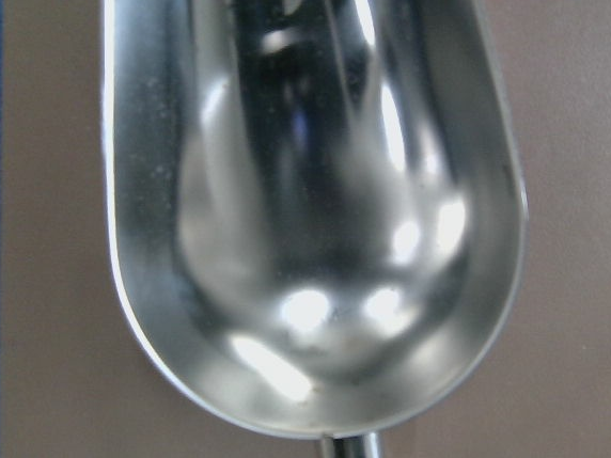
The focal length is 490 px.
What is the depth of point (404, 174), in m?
0.146
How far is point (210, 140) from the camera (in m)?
0.142
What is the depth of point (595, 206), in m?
0.165
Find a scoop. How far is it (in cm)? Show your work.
Position in the image: (316, 201)
Endpoints: (111, 255), (521, 255)
Apparent size = 521 - 111 = 410 px
Actual size ~ 12.4 cm
Depth = focal length * actual size / apparent size = 490 * 12.4 / 410 = 14.8 cm
